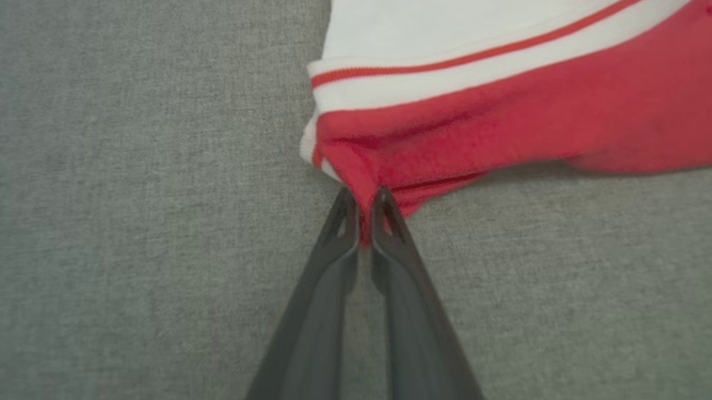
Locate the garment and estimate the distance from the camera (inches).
(527,101), 4.3 inches

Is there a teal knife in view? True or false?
False.

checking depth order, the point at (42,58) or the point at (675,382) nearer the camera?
Should be the point at (675,382).

